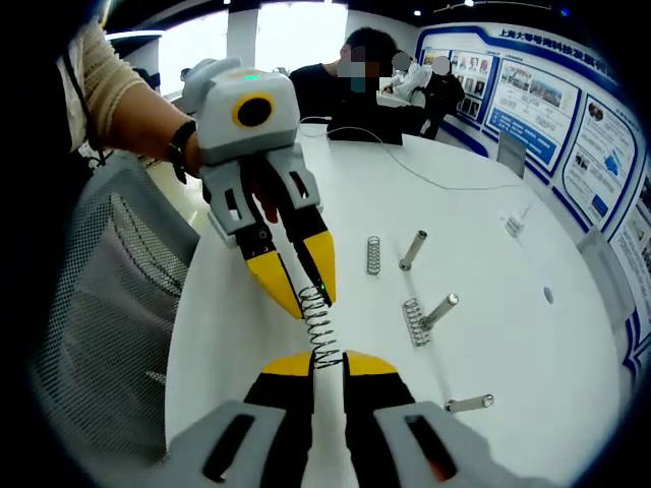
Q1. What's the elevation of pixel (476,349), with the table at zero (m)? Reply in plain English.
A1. Its height is 0.000 metres.

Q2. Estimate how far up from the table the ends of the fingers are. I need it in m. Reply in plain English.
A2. I'd estimate 0.062 metres.

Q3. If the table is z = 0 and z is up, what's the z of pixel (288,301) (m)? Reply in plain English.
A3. Its height is 0.081 metres.

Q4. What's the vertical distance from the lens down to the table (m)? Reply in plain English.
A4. It's 0.197 metres up.

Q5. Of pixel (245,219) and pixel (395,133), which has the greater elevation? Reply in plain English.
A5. It's pixel (245,219).

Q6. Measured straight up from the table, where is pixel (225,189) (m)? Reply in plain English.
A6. It's 0.118 metres up.

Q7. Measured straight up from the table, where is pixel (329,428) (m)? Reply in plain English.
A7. It's 0.000 metres up.

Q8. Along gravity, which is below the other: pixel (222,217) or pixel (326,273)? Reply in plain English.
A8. It's pixel (326,273).

